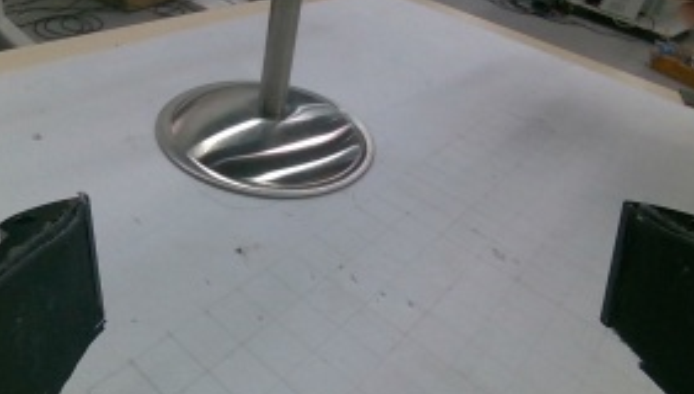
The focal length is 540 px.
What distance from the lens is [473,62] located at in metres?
0.570

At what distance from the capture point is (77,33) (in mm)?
1827

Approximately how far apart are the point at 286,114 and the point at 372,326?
0.186 meters

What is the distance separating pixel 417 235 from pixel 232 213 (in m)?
0.107

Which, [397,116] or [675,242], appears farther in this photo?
[397,116]

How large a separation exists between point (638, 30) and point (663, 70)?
542 mm

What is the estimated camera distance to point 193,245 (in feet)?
0.883

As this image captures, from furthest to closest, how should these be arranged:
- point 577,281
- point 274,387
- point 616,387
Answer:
1. point 577,281
2. point 616,387
3. point 274,387

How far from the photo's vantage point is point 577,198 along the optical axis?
38.5cm

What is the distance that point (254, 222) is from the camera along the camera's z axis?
0.961 ft

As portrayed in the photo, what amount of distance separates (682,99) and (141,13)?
1.980m

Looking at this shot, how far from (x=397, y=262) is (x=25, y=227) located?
23.6cm

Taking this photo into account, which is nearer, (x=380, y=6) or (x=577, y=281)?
(x=577, y=281)

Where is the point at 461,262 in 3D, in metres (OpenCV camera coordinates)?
(0.062, 0.036, 0.303)

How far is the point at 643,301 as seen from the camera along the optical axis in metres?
0.089

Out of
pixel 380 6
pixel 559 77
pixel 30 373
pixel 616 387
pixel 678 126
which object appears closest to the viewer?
pixel 30 373

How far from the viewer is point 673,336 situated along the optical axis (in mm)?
83

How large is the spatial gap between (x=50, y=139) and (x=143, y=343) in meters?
0.171

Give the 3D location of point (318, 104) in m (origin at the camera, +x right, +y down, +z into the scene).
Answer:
(-0.023, -0.070, 0.406)

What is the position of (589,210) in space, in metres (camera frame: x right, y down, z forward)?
(0.162, 0.009, 0.376)

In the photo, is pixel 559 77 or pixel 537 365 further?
pixel 559 77

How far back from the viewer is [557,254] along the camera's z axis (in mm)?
327

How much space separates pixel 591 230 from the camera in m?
0.356
